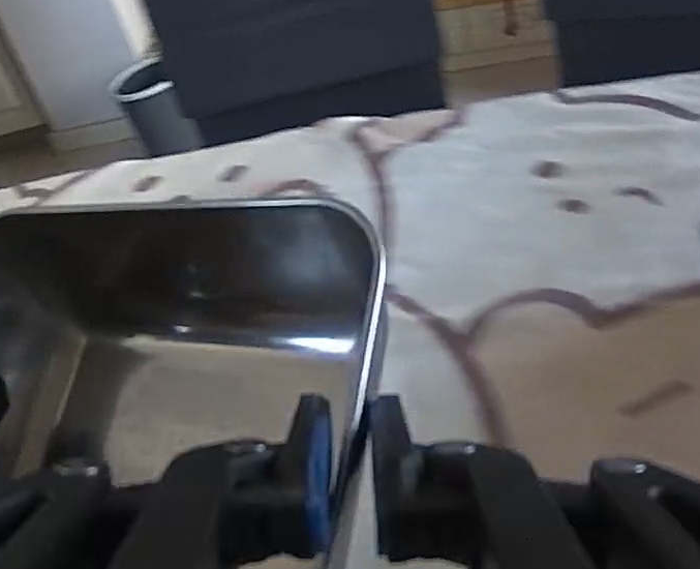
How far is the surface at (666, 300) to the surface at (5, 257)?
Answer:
35.3cm.
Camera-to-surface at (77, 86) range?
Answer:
234.5cm.
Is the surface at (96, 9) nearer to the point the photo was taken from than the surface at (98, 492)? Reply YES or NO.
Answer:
NO.
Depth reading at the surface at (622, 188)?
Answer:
49.4cm.
